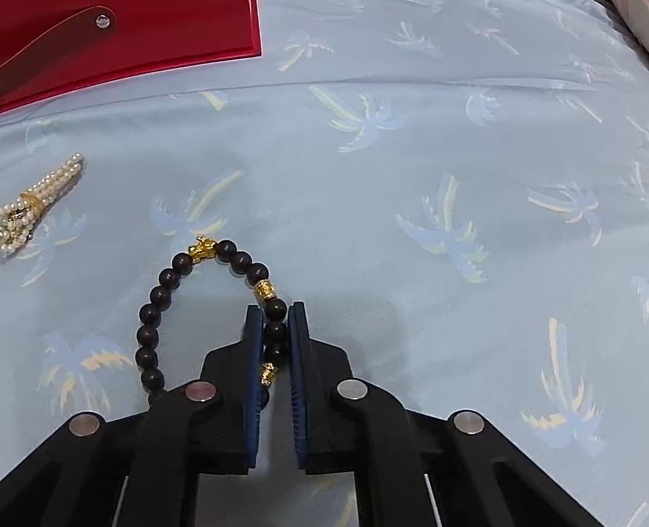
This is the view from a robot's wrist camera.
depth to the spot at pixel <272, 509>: 98 mm
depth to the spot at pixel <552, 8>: 316 mm
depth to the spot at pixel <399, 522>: 50 mm
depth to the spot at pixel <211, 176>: 161 mm
